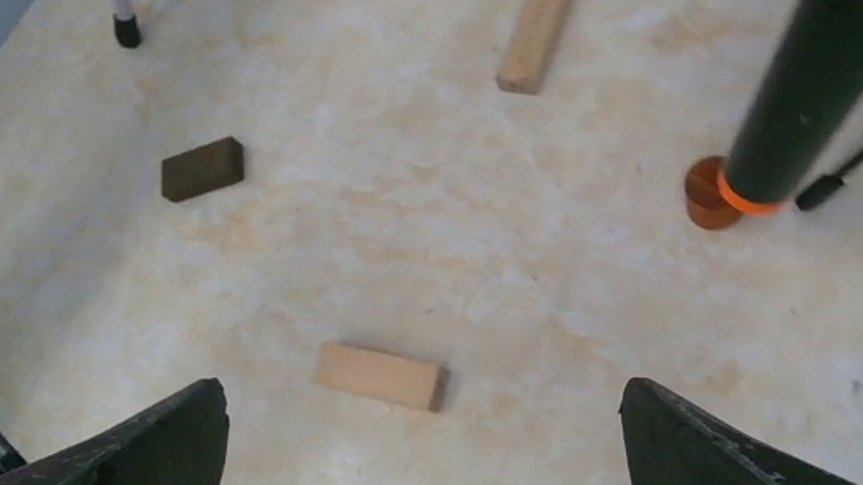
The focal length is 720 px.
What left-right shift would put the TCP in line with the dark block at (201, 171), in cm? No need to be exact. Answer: 16 centimetres to the left
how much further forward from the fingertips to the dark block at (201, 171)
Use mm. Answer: 308 millimetres
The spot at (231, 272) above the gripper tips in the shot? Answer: yes
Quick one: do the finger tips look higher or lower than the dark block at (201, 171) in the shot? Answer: lower
